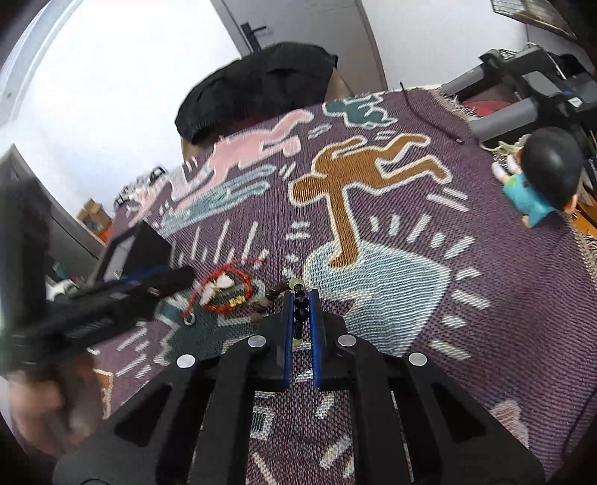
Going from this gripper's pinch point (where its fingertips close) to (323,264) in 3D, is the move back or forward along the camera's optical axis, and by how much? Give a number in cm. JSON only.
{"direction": "forward", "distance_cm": 5.8}

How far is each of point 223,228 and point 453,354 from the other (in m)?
0.263

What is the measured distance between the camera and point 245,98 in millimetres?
526

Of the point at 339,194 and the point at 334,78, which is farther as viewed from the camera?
the point at 334,78

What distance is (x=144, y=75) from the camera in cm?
104.9

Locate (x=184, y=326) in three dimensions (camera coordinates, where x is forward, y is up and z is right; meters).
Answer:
(0.199, -0.088, -0.115)

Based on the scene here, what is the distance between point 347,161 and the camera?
25.8 centimetres

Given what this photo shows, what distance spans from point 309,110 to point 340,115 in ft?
0.209

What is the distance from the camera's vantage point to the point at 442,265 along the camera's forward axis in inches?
5.74

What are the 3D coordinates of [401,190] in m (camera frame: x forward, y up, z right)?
(0.204, 0.047, 0.099)

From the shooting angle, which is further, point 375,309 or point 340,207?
point 340,207

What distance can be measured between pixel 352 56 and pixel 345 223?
1.619 meters

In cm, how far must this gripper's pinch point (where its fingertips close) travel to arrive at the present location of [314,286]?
5.0

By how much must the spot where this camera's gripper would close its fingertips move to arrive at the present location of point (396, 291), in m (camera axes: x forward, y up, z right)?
(0.020, -0.001, 0.068)

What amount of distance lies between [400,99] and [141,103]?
5.969ft

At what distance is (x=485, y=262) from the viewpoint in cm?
13.1

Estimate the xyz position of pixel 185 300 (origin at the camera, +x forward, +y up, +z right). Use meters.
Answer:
(0.220, -0.066, -0.122)

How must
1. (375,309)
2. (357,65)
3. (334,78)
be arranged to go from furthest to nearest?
(357,65), (334,78), (375,309)

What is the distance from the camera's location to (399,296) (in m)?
0.147

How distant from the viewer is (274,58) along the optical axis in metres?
0.475

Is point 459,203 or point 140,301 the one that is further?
point 459,203

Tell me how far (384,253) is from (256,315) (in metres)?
0.115

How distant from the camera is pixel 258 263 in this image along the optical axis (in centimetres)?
21.4

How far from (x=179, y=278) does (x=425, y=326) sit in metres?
0.171

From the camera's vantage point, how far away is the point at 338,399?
11.8cm

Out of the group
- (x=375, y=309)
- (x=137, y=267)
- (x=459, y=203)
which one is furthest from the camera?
(x=137, y=267)

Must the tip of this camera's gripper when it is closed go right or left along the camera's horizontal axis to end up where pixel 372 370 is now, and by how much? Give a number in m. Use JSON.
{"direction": "right", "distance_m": 0.020}
